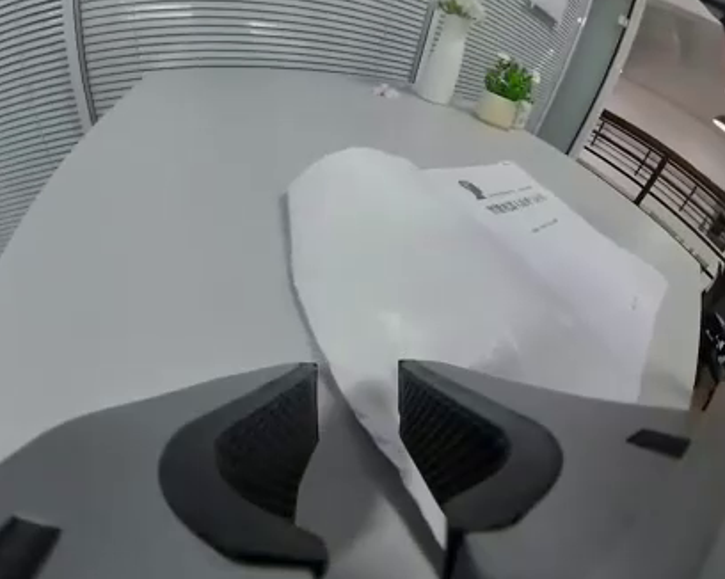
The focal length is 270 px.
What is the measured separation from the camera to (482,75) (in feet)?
3.028

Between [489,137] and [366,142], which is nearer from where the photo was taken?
[366,142]

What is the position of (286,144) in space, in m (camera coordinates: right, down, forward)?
(-0.094, -0.175, 0.288)

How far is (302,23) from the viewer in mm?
522

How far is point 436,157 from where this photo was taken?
0.347 metres

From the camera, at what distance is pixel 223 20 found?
428 millimetres

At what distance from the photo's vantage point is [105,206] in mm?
171

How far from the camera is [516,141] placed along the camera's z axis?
1.728 ft

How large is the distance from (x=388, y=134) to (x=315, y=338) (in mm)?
350

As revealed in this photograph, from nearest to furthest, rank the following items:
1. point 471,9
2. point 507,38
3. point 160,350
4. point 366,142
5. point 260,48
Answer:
point 160,350
point 366,142
point 471,9
point 260,48
point 507,38

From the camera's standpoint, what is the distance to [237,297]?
16.0 cm

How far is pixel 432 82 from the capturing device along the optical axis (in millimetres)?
566

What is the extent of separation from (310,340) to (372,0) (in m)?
0.983

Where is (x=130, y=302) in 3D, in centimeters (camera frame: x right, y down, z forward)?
(-14.3, 1.5, 13.8)

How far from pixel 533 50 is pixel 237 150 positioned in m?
1.609

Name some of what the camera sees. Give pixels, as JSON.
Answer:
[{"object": "book", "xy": [480, 270]}]

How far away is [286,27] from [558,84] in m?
1.673

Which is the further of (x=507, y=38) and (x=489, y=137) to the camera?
(x=507, y=38)
